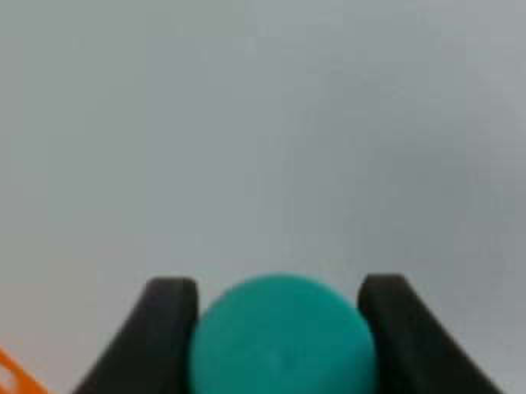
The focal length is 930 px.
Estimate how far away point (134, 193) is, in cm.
45.2
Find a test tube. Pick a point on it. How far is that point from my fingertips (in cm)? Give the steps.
Where the fingertips would meet: pixel (278, 342), depth: about 12.4 cm
Test tube: pixel (283, 370), depth: about 9.6 cm
Forward = object depth - fingertip depth = 9.6 - 12.4 = -2.8 cm
Right of the fingertips: about 0.0 cm
Down from the fingertips: about -0.4 cm
Distance = sqrt(forward^2 + right^2 + down^2) = sqrt((-2.8)^2 + 0.0^2 + (-0.4)^2) = 2.8 cm
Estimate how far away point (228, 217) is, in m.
0.451
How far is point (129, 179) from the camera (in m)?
0.456
